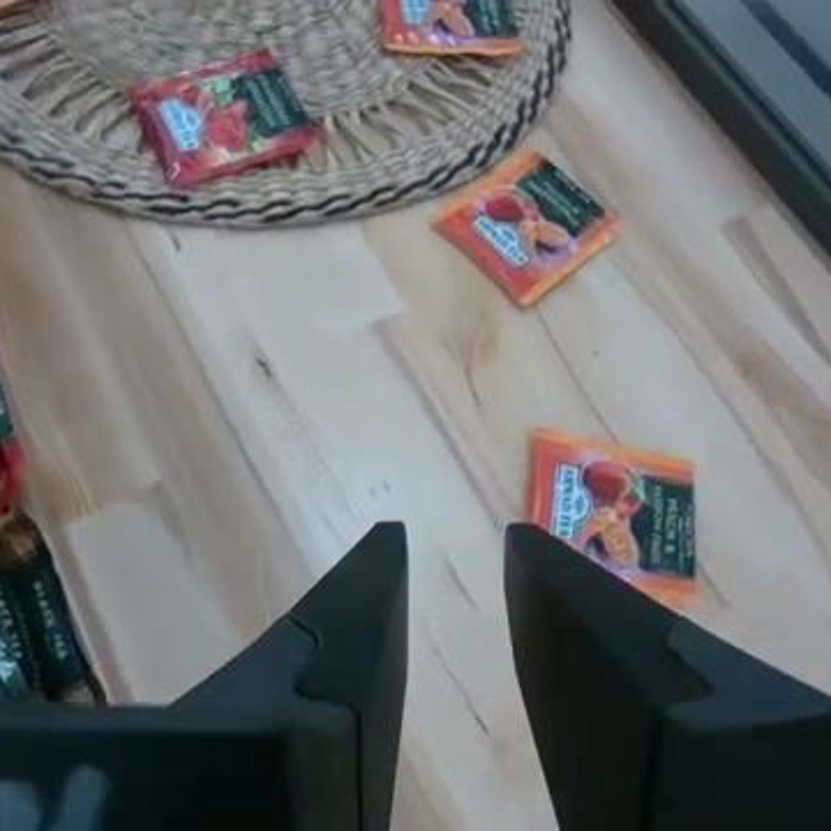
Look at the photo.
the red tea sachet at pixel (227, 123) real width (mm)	74
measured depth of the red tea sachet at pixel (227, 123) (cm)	36
